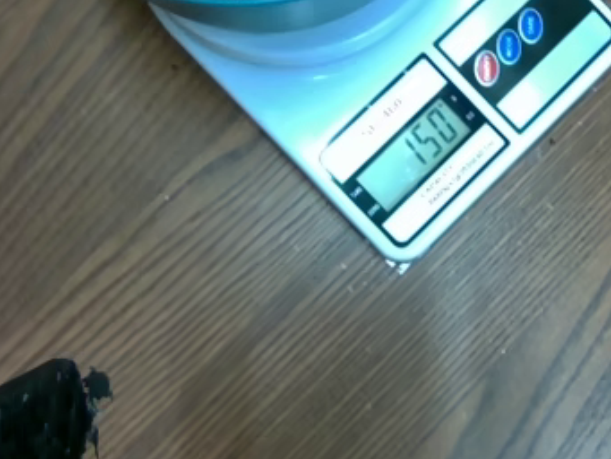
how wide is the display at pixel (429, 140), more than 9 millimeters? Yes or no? Yes
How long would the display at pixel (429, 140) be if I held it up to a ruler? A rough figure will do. Estimated 51 millimeters.
